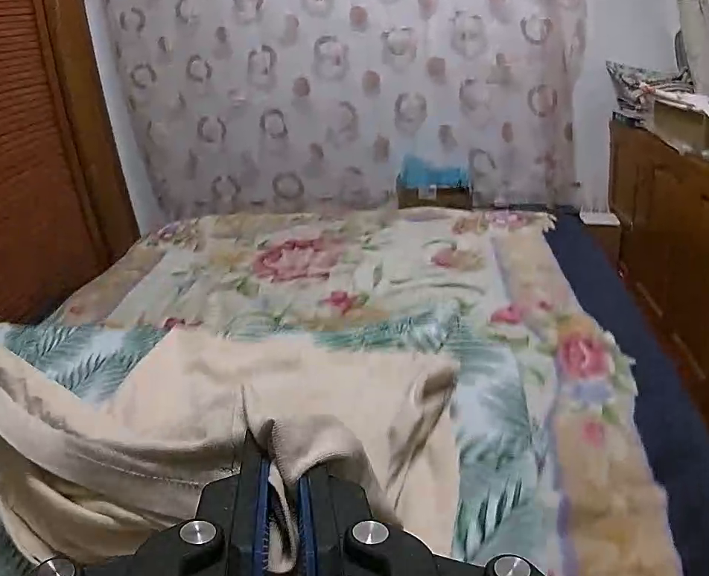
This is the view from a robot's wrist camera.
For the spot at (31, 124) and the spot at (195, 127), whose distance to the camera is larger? spot at (195, 127)
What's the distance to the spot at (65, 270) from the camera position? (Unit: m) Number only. 1.25
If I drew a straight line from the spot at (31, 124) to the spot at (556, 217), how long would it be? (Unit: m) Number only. 1.65
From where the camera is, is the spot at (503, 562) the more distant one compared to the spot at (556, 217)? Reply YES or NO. NO
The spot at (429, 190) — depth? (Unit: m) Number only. 1.94
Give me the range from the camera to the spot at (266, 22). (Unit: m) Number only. 1.87
